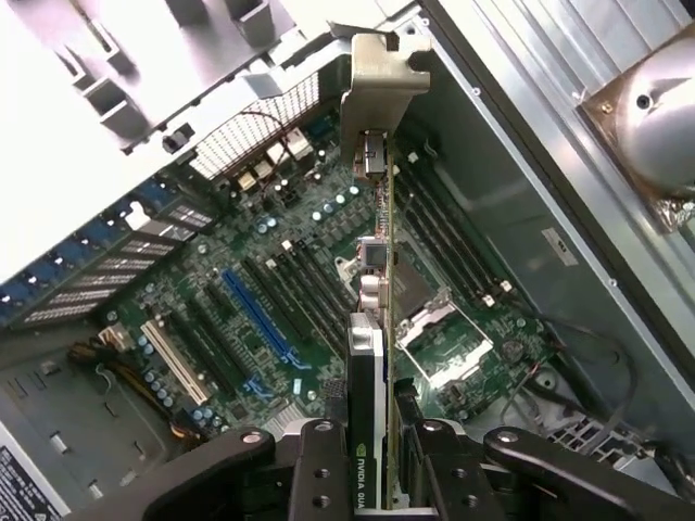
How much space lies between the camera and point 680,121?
0.36 meters

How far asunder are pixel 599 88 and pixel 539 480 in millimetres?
456

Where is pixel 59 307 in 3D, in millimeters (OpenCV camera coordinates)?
(-209, 31, 308)

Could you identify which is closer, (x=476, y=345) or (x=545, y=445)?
(x=545, y=445)

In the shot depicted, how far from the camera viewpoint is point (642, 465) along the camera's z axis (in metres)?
0.32

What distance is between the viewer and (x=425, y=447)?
9.9 centimetres

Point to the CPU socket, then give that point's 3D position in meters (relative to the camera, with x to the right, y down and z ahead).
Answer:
(434, 338), at (0.081, 0.066, 0.391)

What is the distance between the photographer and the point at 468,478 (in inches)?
3.23

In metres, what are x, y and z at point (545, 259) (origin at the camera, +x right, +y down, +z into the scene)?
(0.149, -0.004, 0.319)

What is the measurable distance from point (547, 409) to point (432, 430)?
0.36 m

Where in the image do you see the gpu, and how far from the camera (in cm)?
(375, 327), 14.6 cm

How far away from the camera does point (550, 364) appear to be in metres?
0.41

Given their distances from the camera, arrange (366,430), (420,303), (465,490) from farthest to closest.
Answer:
(420,303) > (366,430) > (465,490)

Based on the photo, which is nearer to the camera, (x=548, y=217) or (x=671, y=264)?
(x=548, y=217)

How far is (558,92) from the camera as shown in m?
0.42

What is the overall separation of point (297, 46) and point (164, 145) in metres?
0.10

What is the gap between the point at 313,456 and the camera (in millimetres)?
92

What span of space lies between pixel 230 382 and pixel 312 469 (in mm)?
317

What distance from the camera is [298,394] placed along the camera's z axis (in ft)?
1.26
